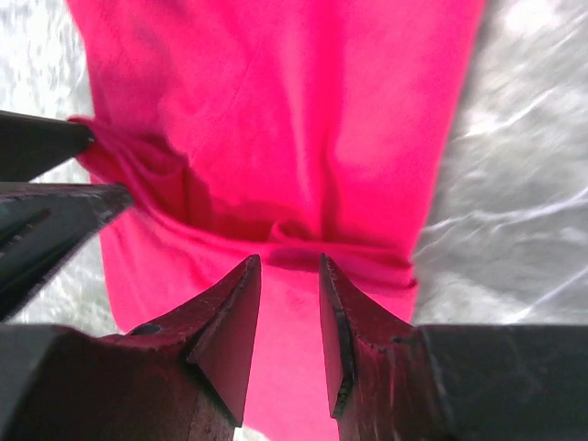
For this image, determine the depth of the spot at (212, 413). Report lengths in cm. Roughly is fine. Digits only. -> 8
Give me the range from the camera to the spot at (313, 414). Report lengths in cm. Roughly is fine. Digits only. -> 20
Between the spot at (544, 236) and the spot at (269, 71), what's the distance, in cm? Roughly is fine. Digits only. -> 12
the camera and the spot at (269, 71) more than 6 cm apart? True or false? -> True.
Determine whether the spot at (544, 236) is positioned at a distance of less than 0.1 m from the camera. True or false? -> False.
